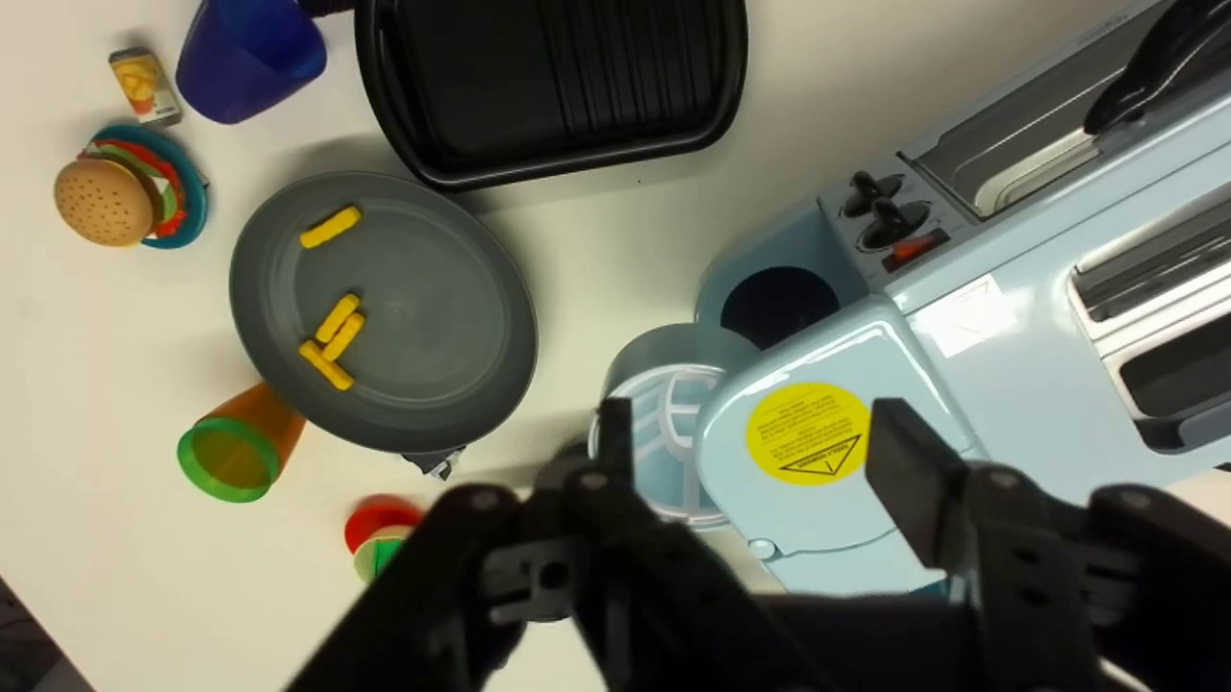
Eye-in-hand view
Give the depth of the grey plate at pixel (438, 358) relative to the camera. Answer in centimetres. 62.9 centimetres
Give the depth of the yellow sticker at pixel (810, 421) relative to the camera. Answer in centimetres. 36.5 centimetres
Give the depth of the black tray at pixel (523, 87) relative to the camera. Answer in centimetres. 51.5 centimetres
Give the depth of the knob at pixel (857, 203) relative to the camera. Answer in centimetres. 45.0 centimetres
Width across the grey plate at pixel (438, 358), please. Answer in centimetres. 25.9 centimetres
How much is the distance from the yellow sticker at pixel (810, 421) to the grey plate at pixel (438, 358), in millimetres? 372 millimetres
